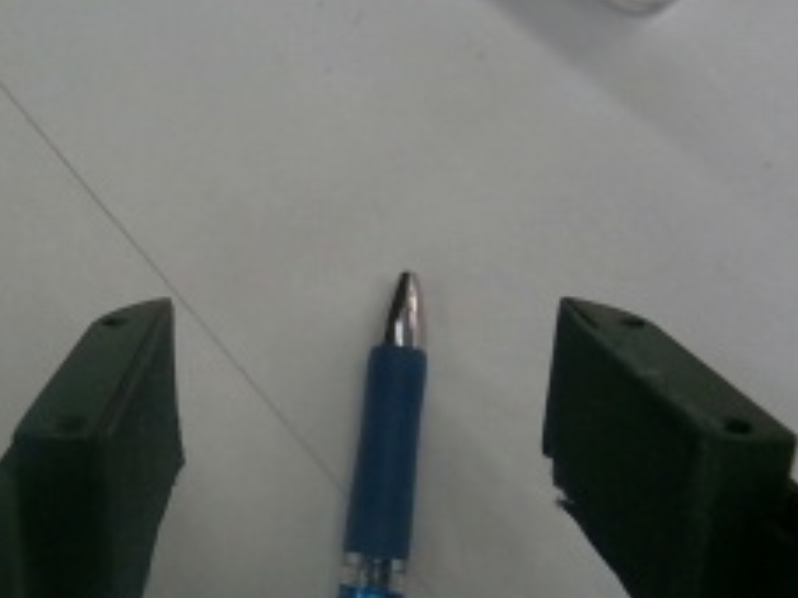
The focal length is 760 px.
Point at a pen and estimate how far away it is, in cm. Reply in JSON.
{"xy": [383, 494], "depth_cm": 13.8}
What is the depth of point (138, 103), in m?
0.177
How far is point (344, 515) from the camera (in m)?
0.146
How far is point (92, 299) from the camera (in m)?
0.163
